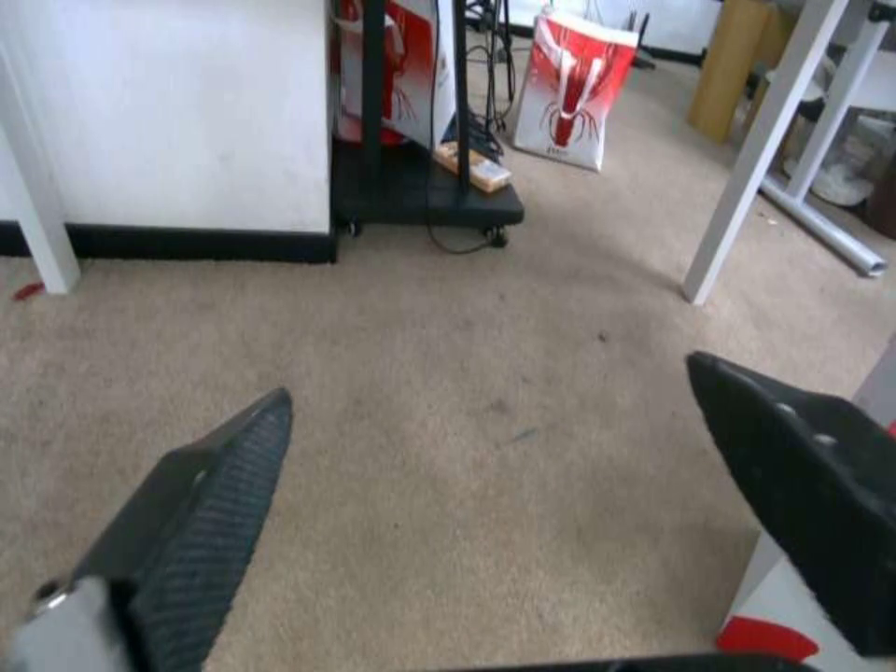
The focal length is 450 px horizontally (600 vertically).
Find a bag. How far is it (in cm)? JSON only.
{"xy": [580, 59], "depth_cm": 129.2}
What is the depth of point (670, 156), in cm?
165.8
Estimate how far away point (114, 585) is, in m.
0.07
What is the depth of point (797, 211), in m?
1.41
